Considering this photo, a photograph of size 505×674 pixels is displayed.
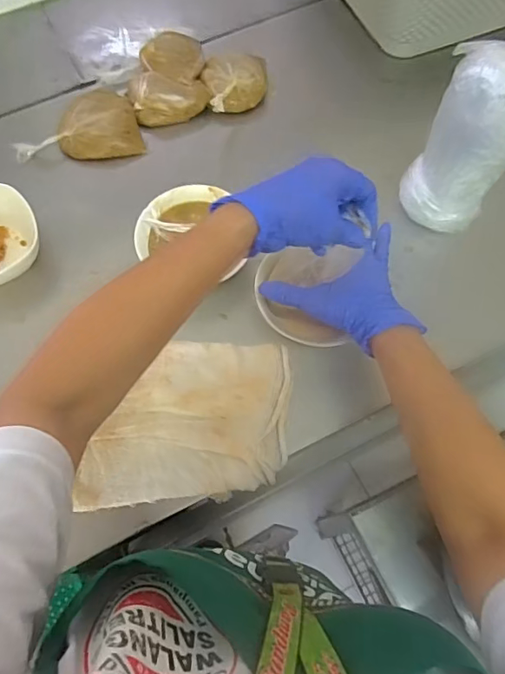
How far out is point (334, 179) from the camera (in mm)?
407

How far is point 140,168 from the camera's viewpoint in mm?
691

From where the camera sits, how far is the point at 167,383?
554mm

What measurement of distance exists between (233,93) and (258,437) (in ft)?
1.579

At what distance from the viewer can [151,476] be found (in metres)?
0.526

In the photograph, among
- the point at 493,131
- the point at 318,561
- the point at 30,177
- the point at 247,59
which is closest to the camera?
the point at 493,131

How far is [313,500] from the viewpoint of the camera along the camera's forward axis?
4.682 ft

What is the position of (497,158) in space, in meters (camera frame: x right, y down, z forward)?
(0.244, -0.180, 0.526)

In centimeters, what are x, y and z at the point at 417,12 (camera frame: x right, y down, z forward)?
(22.8, -45.5, 72.5)

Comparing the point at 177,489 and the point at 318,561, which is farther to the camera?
the point at 318,561

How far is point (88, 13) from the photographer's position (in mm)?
789

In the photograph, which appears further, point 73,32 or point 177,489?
point 73,32

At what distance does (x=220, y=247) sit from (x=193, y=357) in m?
0.231

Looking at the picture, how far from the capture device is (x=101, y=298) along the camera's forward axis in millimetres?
325

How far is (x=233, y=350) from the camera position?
0.581 metres

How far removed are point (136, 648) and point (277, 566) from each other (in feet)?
0.603

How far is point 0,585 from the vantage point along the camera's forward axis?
20.9 cm

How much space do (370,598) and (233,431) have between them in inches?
35.28

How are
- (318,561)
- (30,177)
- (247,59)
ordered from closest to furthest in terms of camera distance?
(30,177) → (247,59) → (318,561)

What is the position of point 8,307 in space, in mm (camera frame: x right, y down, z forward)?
(-304, -36, 593)

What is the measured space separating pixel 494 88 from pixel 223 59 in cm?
40.6

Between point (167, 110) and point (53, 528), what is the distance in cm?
62.9

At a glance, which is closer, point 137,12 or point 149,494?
point 149,494
